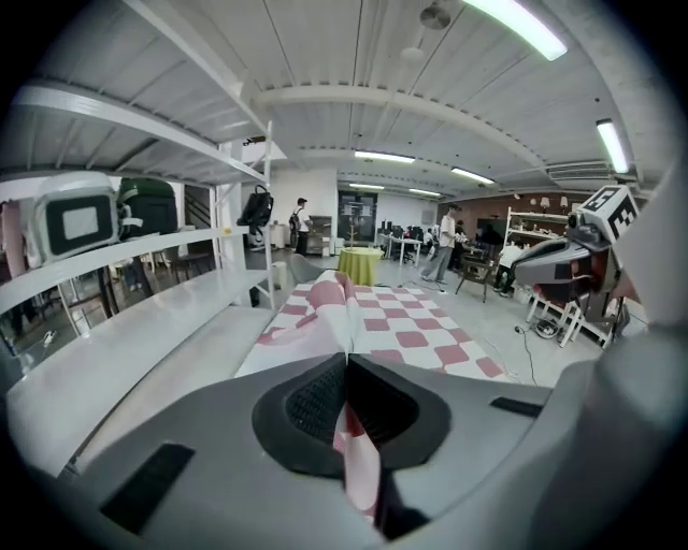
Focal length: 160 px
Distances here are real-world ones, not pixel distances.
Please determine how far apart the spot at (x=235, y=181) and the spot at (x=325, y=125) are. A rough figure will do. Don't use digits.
two hundred thirty centimetres
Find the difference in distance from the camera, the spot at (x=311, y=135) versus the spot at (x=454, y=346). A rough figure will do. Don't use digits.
two hundred thirty centimetres
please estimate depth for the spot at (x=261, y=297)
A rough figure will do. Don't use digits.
two hundred twenty-one centimetres
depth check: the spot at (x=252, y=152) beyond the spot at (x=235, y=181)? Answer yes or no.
yes
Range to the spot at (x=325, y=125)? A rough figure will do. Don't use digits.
two hundred thirty centimetres
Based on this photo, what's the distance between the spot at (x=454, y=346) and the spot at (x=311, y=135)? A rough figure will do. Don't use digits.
three hundred ninety-one centimetres
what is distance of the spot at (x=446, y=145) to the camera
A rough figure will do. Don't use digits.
two hundred forty centimetres
